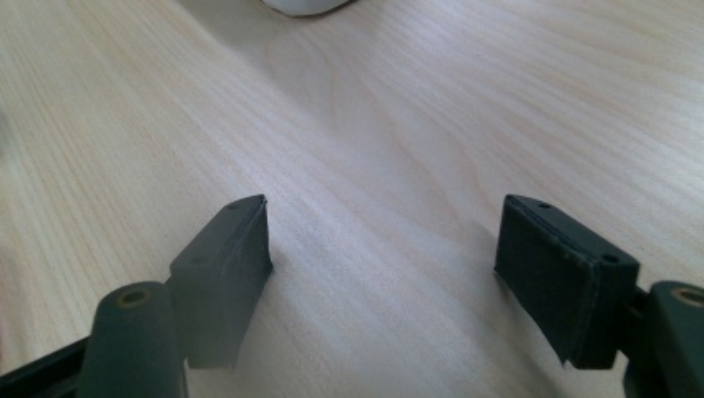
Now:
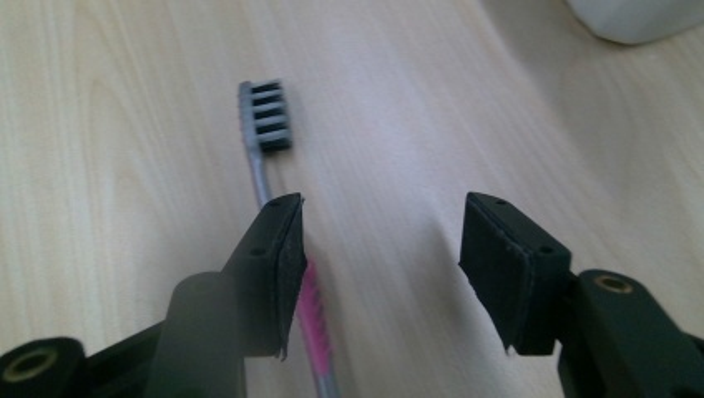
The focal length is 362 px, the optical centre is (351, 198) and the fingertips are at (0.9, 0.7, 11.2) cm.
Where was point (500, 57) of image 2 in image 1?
[210, 46]
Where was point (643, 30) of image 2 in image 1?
[314, 1]
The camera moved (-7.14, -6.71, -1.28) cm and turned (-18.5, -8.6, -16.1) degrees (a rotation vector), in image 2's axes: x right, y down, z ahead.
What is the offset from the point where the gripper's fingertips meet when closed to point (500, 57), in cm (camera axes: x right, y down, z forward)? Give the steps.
In image 1: (210, 46)
Lens distortion: small
Without the rotation = (210, 46) rotated by (18.5, 8.6, 16.1) degrees = (318, -143)
Parallax in y = -143 − 57 = -200 px
Pixels from centre = -143 − 198 = -341 px
Depth = (focal length × move down − pixels from centre × move ahead) / parallax = (362 × (-6.71) − (-341) × (-1.28)) / (-200) = (-2429.02 − 436.48) / (-200) = -2865.5 / (-200) = 14.3 cm
Right of the camera = (x − centre x) × depth / focal length = (500 − 351) × 14.3 / 362 = 5.9 cm
Down from the camera = (y − centre y) × depth / focal length = (57 − 198) × 14.3 / 362 = -5.6 cm
Offset = (right, down, depth) − fingertips = (5.9, -5.6, 14.3) − (0.9, 0.7, 11.2) = (5.0, -6.3, 3.1) cm
Between the fingers? no
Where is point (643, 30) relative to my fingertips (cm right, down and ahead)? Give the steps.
In image 1: (314, 1)
Lens distortion: small
Without the rotation = (314, 1) rotated by (18.5, 8.6, 16.1) degrees = (458, -187)
Parallax in y = -187 − 30 = -217 px
Pixels from centre = -187 − 198 = -385 px
Depth = (focal length × move down − pixels from centre × move ahead) / parallax = (362 × (-6.71) − (-385) × (-1.28)) / (-217) = (-2429.02 − 492.8) / (-217) = -2921.82 / (-217) = 13.5 cm
Right of the camera = (x − centre x) × depth / focal length = (643 − 351) × 13.5 / 362 = 10.9 cm
Down from the camera = (y − centre y) × depth / focal length = (30 − 198) × 13.5 / 362 = -6.3 cm
Offset = (right, down, depth) − fingertips = (10.9, -6.3, 13.5) − (0.9, 0.7, 11.2) = (10.0, -7.0, 2.3) cm
Between the fingers? no
